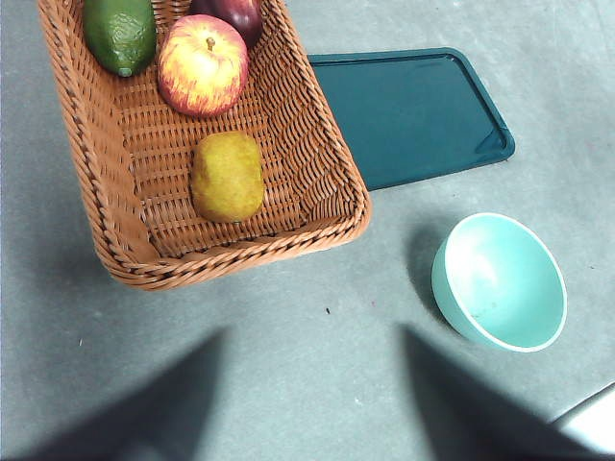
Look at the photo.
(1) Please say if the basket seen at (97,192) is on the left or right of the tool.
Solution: I'm going with left.
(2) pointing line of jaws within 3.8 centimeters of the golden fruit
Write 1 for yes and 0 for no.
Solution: 0
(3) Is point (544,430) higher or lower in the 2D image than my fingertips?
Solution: In the 2D image, point (544,430) appears lower than the fingertips.
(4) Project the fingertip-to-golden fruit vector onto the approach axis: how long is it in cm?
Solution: About 20.4 centimeters, forward only.
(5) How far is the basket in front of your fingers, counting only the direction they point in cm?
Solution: The basket: 16.0 centimeters.
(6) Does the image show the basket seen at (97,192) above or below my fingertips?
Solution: The basket seen at (97,192) appears above the fingertips in the image.
